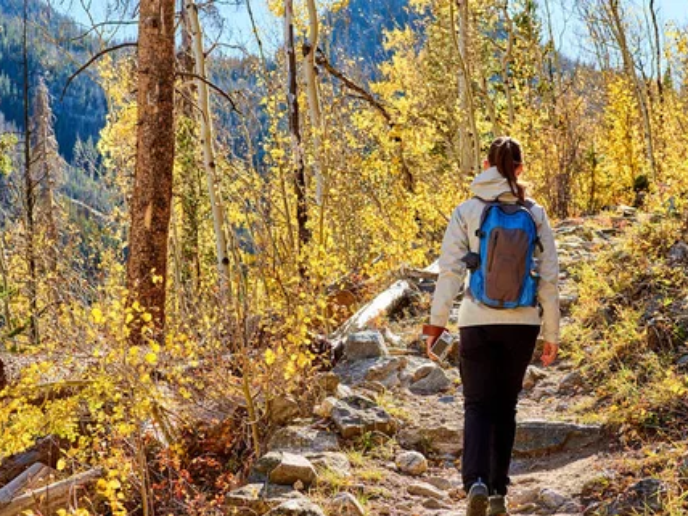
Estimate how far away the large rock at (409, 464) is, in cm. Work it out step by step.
Opposite edges: (394, 462), (428, 462)
True span ≈ 22.9 cm
Span in pixels = 428 − 394 = 34 px
Focal length ≈ 820 px
Distance from the camera = focal length × true span / span in pixels = 820 × 22.9 / 34 = 552.3 cm
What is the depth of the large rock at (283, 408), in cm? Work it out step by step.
Opposite edges: (266, 410), (300, 410)
True span ≈ 25.8 cm
Span in pixels = 300 − 266 = 34 px
Distance from the camera = focal length × true span / span in pixels = 820 × 25.8 / 34 = 622.2 cm
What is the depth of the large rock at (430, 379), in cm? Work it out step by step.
Opposite edges: (409, 382), (451, 382)
True span ≈ 38.5 cm
Span in pixels = 451 − 409 = 42 px
Distance from the camera = focal length × true span / span in pixels = 820 × 38.5 / 42 = 751.7 cm
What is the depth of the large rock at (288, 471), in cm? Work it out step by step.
Opposite edges: (253, 469), (316, 473)
True span ≈ 38.7 cm
Span in pixels = √((316 − 253)² + (473 − 469)²) = 63 px
Distance from the camera = focal length × true span / span in pixels = 820 × 38.7 / 63 = 503.7 cm
